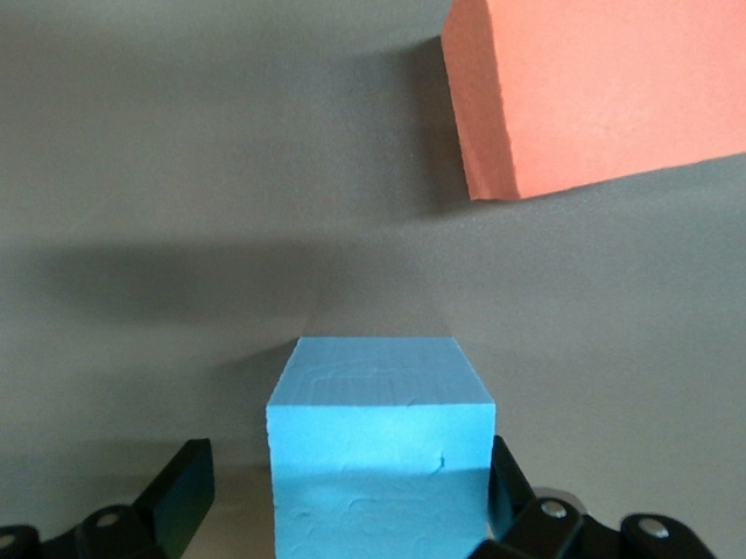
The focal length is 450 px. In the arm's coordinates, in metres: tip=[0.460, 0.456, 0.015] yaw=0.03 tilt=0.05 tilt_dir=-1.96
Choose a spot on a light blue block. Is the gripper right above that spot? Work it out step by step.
Light blue block: at (378, 466)
Going straight down, the gripper lands at: (345, 445)
Error right in the image ≈ 0.012 m
Error up in the image ≈ 0.015 m, ignoring height (the point only appears below the landing spot because of the viewpoint)
Image right, in the arm's axes = (cos(yaw), sin(yaw)) = (cos(0.03), sin(0.03)) = (1.000, 0.030)
Image up, in the arm's axes = (-sin(yaw), cos(yaw)) = (-0.030, 1.000)
Move = error right × image right + error up × image up = 0.012 × (1.000, 0.030) + 0.015 × (-0.030, 1.000) = (0.012, 0.015) m
New position = tip + move = (0.460, 0.456) + (0.012, 0.015) = (0.472, 0.471) m
Length of the move = √(0.012² + 0.015²) = 0.019 m
Lined up (within 0.02 m)? 0.019 < 0.02, so yes
